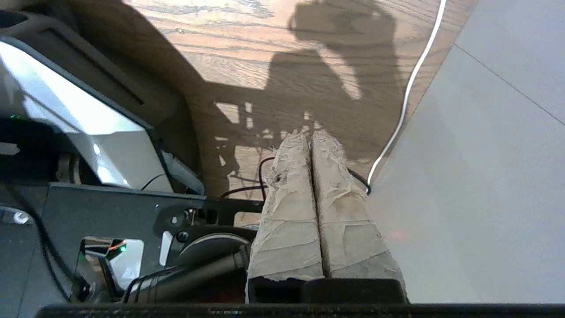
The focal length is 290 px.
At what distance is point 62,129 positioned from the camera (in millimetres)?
338

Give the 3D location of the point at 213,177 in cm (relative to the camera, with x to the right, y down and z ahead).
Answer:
(-17.9, 4.4, 72.0)

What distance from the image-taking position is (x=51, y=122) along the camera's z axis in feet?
1.083

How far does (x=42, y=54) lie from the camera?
28.0cm

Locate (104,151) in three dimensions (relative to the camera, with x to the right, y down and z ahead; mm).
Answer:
(-227, -11, 356)

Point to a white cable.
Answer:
[408, 89]

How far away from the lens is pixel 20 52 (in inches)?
10.73

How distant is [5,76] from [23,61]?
0.100 feet

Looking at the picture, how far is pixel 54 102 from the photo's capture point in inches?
12.36

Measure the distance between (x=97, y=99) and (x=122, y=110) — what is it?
27mm

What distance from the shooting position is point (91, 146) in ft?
1.156

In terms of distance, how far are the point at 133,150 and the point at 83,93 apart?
0.089m

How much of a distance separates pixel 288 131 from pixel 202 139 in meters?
0.194

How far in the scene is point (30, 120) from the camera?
326 mm

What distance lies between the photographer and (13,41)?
0.871ft
